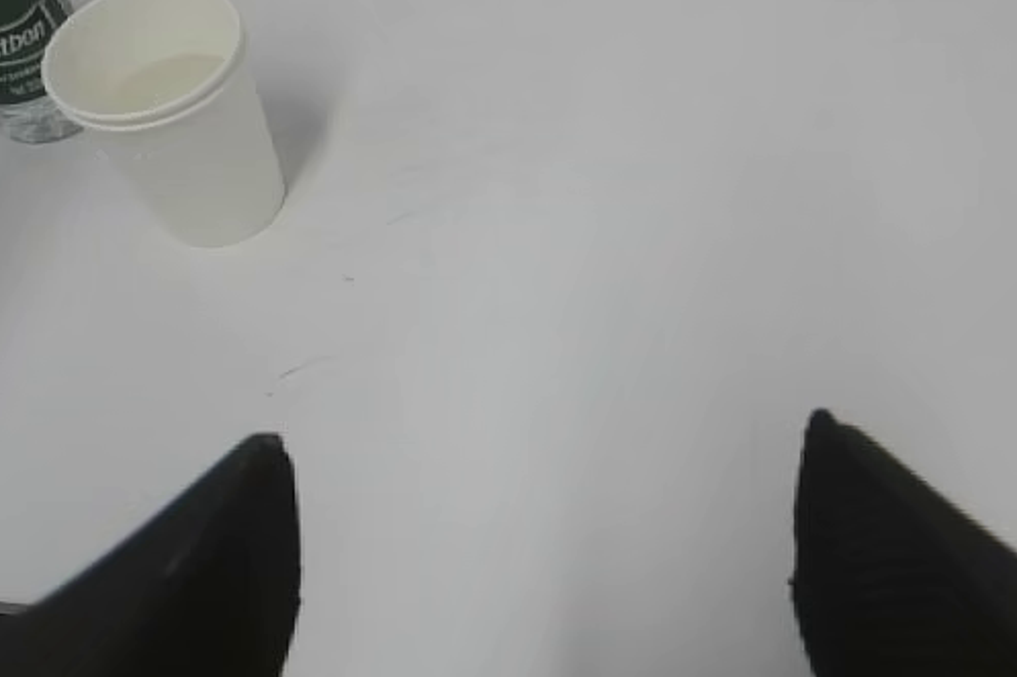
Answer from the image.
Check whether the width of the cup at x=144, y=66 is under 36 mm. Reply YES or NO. NO
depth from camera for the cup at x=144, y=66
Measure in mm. The range from the camera to the cup at x=144, y=66 is 395 mm.
